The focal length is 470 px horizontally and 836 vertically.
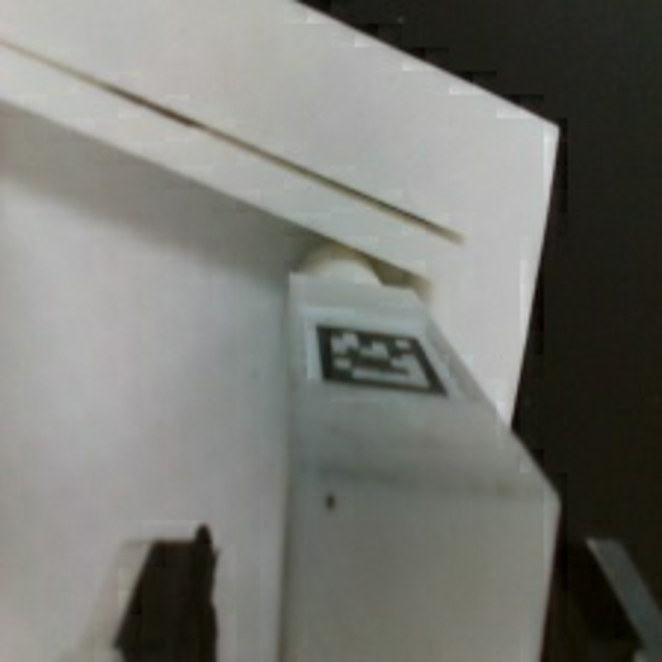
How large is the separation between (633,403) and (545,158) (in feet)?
0.248

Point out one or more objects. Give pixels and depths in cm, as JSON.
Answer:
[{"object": "leg", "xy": [400, 444], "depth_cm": 6.0}]

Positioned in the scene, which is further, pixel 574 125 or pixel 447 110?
pixel 574 125

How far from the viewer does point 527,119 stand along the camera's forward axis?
0.115 meters

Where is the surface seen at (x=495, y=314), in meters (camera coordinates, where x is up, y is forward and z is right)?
(0.002, 0.120, 0.041)

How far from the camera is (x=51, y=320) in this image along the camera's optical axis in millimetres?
135

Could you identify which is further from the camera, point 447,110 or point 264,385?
point 264,385

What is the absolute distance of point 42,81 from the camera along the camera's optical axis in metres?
0.105

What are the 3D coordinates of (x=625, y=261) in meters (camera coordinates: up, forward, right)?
(0.012, 0.152, 0.094)

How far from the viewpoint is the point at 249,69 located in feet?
0.353

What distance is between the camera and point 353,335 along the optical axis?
0.285ft

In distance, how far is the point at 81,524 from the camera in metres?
0.143

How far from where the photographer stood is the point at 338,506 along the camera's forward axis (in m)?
0.054

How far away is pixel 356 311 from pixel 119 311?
7.8 cm

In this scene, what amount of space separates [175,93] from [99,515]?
0.265 ft

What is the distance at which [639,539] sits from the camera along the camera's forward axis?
0.166 meters

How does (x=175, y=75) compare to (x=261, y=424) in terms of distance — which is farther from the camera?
(x=261, y=424)

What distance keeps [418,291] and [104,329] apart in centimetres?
9.0
